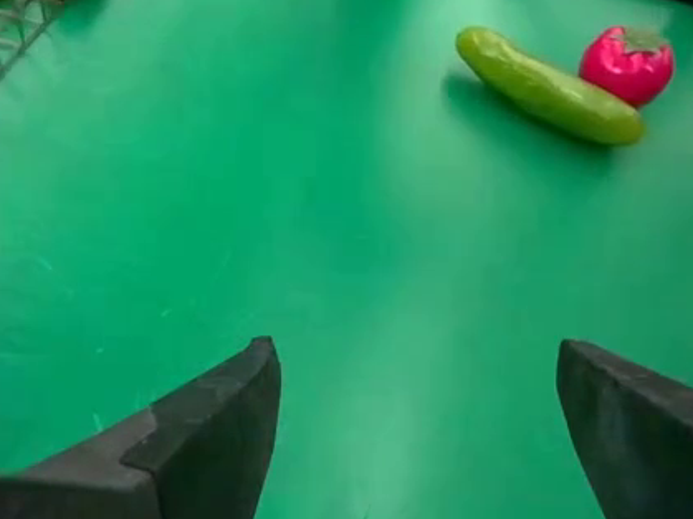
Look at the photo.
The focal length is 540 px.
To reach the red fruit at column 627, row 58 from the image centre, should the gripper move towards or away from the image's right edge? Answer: towards
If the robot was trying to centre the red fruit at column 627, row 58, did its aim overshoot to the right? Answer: no
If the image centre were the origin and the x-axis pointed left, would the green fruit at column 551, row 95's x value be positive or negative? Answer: negative
